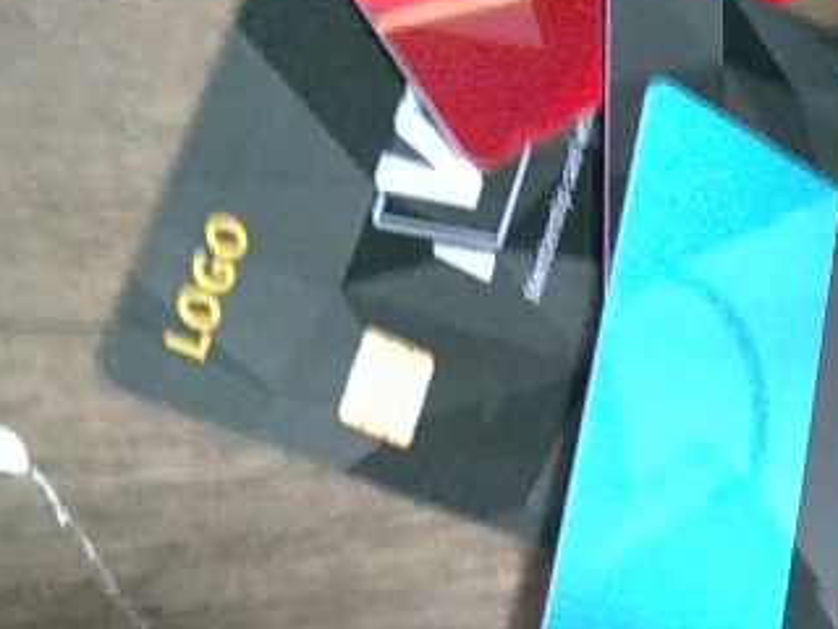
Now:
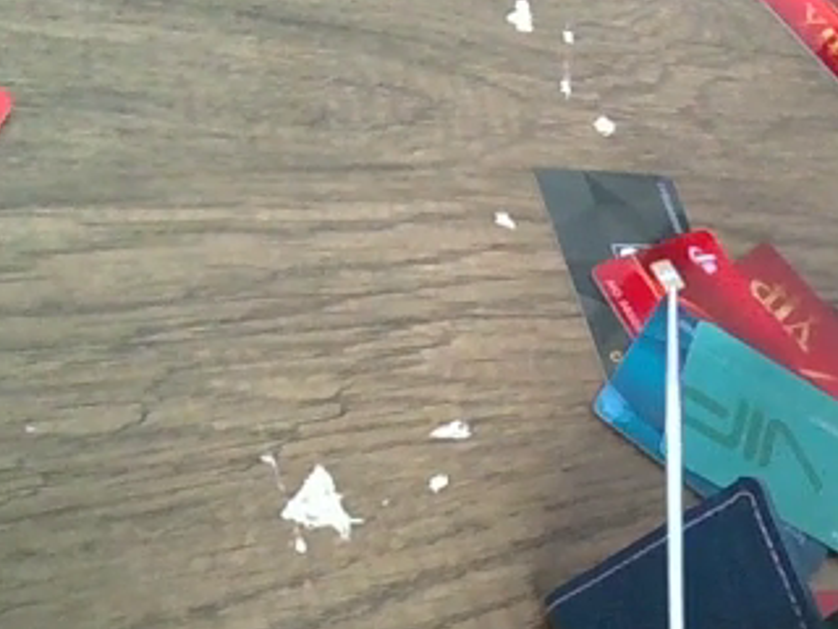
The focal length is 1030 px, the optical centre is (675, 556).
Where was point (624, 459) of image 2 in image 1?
out of view
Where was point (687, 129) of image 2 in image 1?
out of view
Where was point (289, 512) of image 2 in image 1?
out of view
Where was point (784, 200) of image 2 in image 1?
out of view
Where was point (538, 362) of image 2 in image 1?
out of view
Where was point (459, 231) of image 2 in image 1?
out of view
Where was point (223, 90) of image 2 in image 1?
out of view
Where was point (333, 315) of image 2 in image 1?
out of view
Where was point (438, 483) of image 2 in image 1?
out of view
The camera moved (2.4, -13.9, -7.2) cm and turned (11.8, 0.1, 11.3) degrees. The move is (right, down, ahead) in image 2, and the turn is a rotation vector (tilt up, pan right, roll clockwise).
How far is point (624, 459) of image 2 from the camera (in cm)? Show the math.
Same point in image 1: out of view, so can't triangulate
Depth ≈ 29.5 cm
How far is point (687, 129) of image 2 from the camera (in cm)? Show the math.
Same point in image 1: out of view, so can't triangulate
Depth ≈ 36.1 cm
